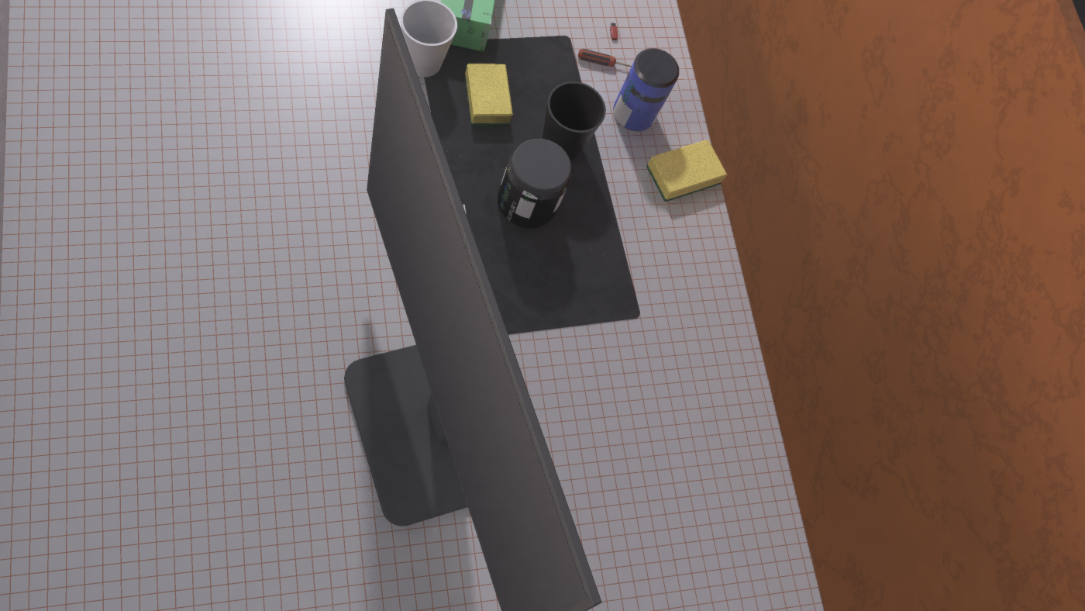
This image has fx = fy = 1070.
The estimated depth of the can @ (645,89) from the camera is 4.9 ft.
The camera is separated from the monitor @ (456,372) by 3.6 ft.
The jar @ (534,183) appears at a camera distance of 4.6 ft.
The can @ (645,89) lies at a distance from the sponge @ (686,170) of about 0.4 ft.
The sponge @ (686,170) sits 5.1 ft from the camera.
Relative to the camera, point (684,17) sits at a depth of 7.2 ft.
